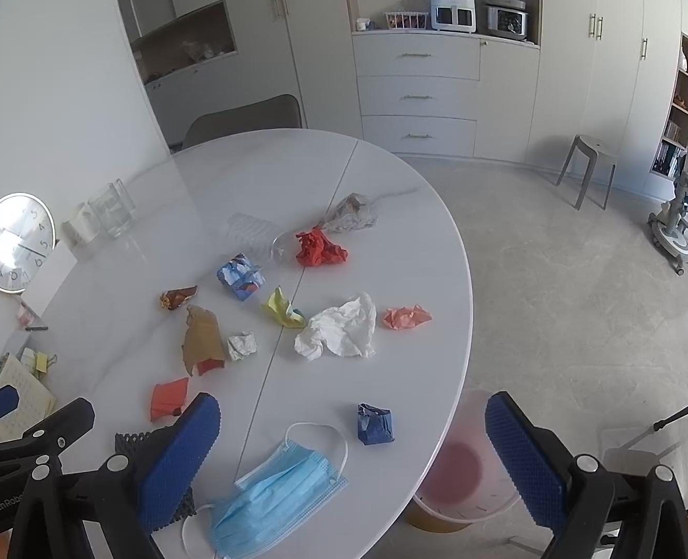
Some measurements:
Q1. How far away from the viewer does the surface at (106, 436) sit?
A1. 0.33 metres.

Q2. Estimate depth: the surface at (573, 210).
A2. 1.65 metres.

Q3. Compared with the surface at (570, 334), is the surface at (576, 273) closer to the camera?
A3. Nope.

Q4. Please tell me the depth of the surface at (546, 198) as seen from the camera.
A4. 1.75 metres.

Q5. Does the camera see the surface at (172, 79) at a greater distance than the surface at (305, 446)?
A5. Yep.

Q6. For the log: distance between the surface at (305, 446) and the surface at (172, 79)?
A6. 2.72 metres.

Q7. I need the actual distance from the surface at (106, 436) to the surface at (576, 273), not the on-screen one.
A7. 1.84 metres.

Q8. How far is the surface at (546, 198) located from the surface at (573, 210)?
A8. 0.21 metres.

